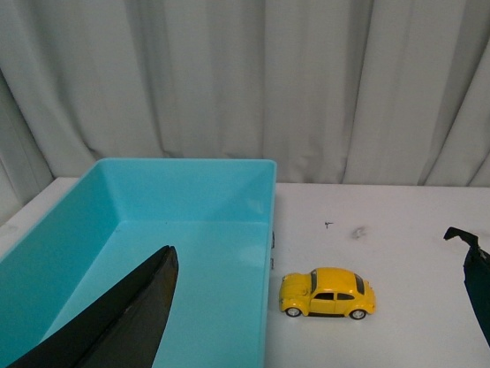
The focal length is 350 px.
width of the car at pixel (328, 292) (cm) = 5.0
